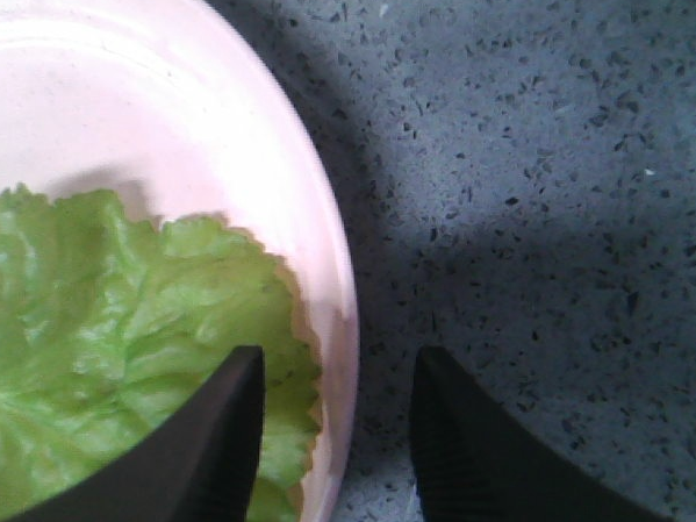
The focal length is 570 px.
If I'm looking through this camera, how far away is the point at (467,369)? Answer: 14.0 centimetres.
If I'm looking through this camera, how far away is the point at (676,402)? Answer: 13.3 centimetres.
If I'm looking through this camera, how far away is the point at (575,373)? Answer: 13.6 centimetres.
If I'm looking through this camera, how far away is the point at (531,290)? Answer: 13.7 centimetres.
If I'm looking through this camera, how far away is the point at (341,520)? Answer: 14.6 centimetres.
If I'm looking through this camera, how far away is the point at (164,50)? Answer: 13.5 centimetres.
